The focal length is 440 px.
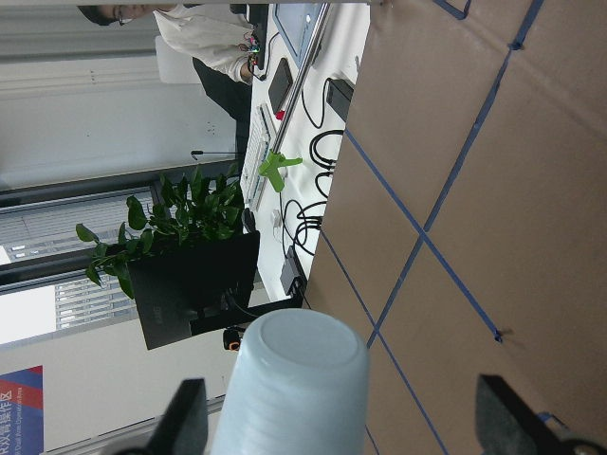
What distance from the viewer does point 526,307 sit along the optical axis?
44.1 cm

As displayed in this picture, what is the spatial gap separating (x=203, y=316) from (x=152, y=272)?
0.945ft

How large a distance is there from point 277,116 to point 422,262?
676mm

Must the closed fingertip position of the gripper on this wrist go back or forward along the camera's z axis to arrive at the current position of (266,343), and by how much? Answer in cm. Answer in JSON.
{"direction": "forward", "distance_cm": 2.4}

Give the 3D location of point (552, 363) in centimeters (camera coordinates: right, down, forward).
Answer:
(23.8, 13.1, 42.5)

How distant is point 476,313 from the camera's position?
510 millimetres

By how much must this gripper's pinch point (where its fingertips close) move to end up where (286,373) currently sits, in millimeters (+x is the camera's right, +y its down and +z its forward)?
(-19, 1, 15)

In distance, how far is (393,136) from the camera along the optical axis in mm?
599

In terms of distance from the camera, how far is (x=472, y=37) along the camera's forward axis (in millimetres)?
438

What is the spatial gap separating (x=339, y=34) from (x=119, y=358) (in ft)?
7.528

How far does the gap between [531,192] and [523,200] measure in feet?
0.042

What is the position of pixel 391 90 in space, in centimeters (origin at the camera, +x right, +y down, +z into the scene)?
(11.3, -18.0, 58.0)

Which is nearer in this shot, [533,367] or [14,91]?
[533,367]

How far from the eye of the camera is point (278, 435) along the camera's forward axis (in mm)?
172

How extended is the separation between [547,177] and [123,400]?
2466 mm

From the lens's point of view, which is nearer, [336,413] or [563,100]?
[336,413]

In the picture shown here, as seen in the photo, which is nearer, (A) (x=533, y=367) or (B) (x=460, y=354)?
(A) (x=533, y=367)

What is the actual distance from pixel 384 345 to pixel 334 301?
0.185 meters

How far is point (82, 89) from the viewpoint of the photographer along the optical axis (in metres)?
3.333

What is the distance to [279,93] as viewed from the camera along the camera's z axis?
1133 millimetres

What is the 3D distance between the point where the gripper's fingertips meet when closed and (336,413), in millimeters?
23

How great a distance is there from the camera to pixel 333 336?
194mm

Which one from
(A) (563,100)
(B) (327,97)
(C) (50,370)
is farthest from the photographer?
(C) (50,370)

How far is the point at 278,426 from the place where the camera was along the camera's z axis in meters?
0.173

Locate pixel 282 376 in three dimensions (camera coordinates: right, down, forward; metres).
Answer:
(-0.009, 0.059, 0.175)

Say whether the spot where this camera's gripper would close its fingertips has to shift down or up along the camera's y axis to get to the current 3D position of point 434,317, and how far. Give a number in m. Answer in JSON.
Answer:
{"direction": "down", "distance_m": 0.062}

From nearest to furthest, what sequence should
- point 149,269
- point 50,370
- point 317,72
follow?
point 317,72, point 149,269, point 50,370
